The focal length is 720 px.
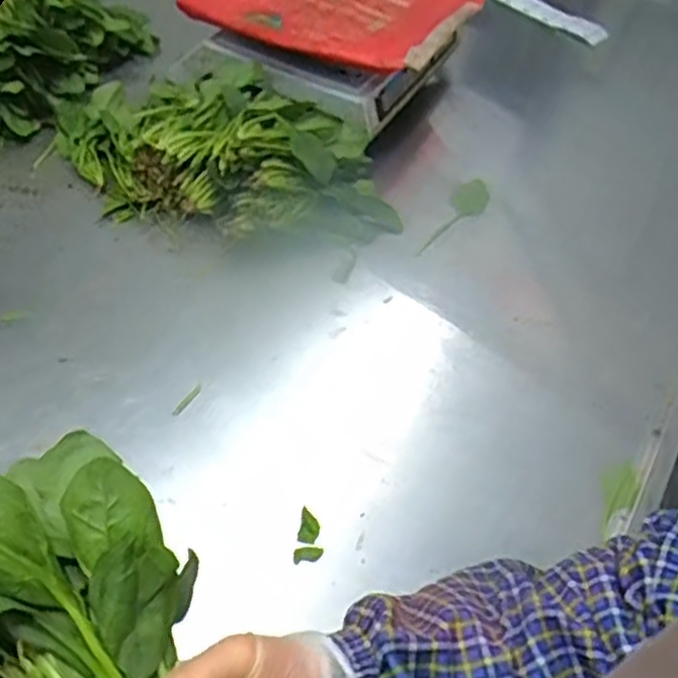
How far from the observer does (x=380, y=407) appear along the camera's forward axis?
2.254ft

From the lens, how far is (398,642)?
330mm

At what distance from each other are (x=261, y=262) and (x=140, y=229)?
5.80 inches

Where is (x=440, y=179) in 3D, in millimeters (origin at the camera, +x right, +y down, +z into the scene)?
(156, -244, 1104)

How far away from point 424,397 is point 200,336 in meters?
0.23

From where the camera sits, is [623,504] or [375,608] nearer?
[375,608]

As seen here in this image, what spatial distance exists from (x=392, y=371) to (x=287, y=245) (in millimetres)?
189

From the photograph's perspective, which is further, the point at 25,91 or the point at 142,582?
the point at 25,91

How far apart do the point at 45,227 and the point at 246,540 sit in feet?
1.42

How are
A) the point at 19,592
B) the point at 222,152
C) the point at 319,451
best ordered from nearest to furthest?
the point at 19,592
the point at 319,451
the point at 222,152

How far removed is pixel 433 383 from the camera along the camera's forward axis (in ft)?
2.31

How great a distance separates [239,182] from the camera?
2.573 feet

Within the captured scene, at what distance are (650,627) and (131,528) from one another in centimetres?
24.8

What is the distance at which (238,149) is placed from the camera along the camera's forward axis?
76.4 centimetres

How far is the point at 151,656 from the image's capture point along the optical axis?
0.30 m

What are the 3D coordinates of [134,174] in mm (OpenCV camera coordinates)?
(-231, -186, 814)

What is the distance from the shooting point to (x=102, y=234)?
2.593 feet

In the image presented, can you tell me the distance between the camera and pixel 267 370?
0.69 m

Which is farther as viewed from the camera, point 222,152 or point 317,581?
point 222,152

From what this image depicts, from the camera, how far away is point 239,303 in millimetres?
751

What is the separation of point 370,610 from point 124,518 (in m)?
0.13

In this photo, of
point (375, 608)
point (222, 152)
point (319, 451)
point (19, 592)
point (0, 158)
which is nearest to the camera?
point (19, 592)

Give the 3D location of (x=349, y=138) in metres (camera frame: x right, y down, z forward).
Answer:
(0.013, -0.237, 0.852)
